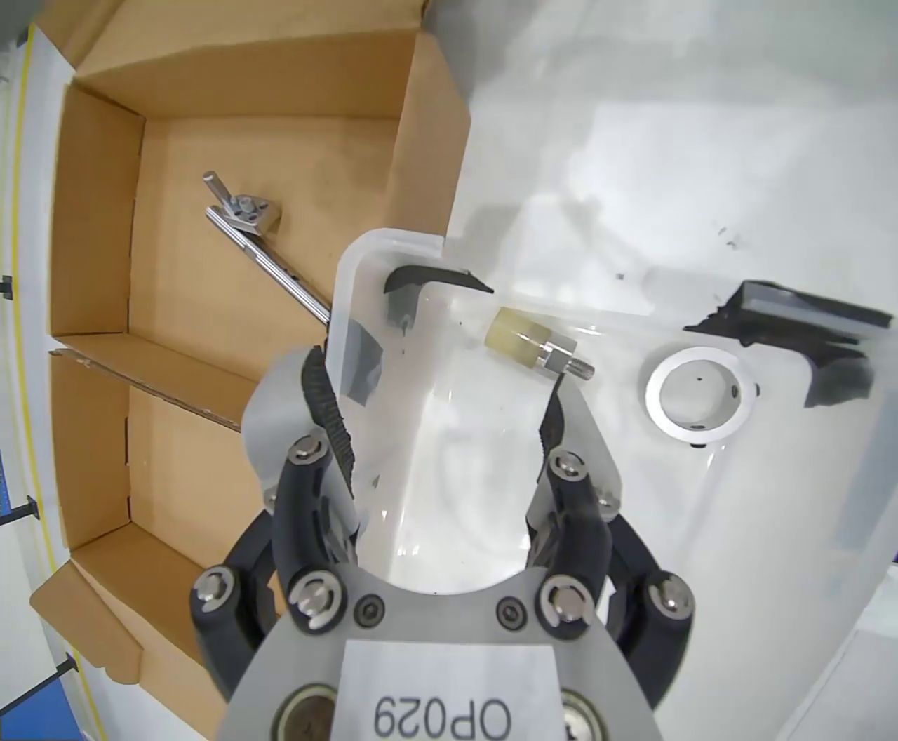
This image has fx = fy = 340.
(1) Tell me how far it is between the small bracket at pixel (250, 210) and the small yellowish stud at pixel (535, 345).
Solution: 0.223 metres
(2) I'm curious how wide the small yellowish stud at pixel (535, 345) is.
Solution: 0.023 metres
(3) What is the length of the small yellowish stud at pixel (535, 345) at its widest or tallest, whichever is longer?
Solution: 0.062 metres
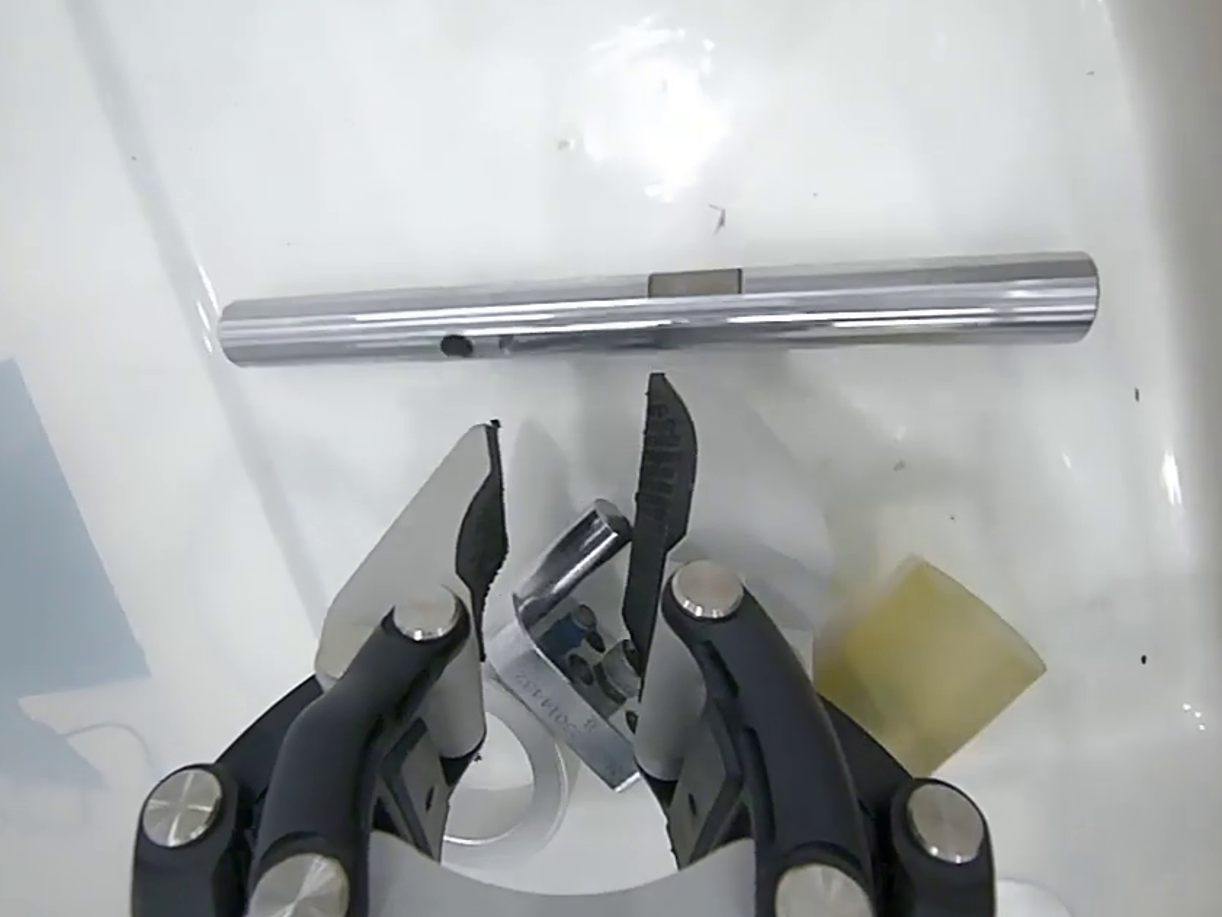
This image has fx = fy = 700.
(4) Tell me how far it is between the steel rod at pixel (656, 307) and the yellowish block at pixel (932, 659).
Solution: 0.083 metres
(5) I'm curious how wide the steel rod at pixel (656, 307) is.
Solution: 0.014 metres
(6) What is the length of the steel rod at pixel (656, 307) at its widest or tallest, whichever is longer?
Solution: 0.173 metres
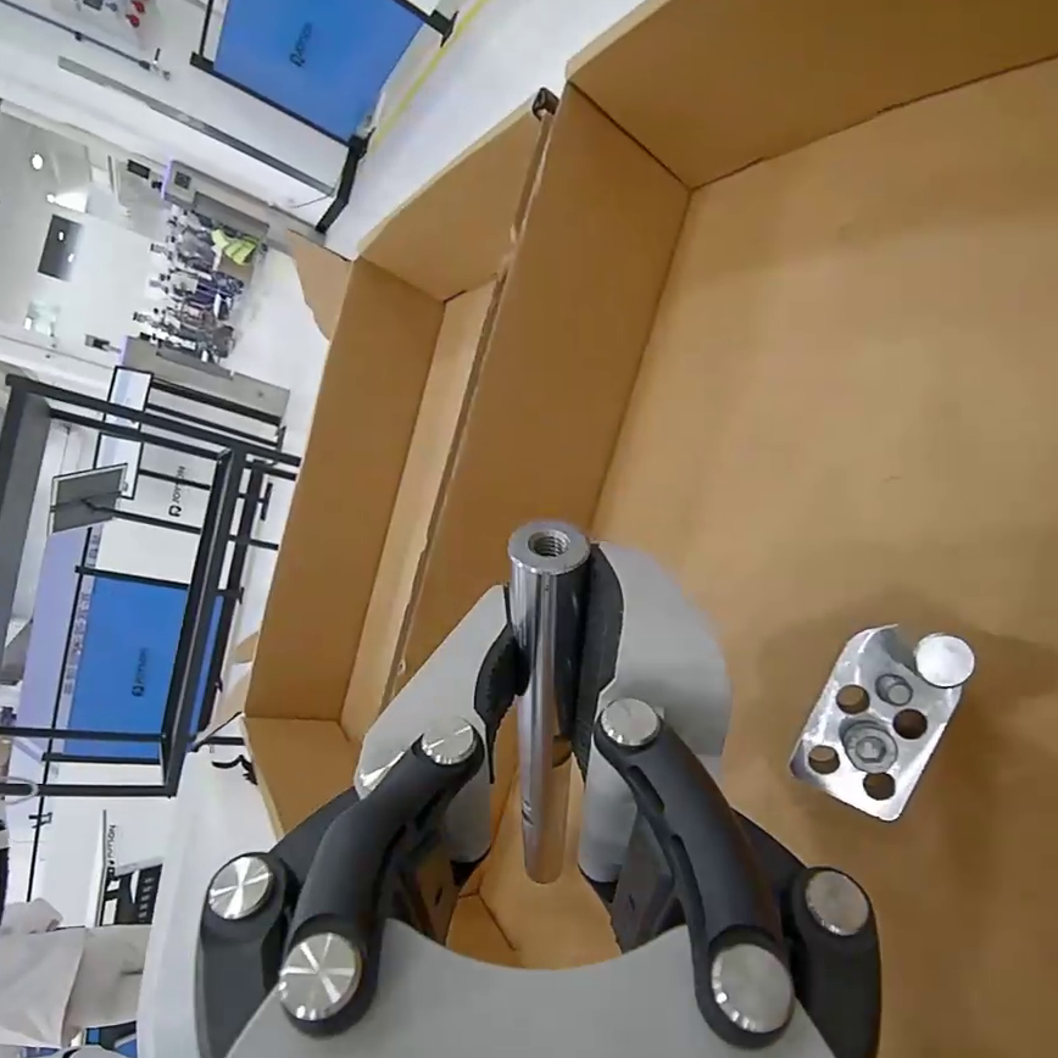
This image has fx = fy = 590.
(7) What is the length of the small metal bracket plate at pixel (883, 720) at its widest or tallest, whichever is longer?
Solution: 0.042 metres
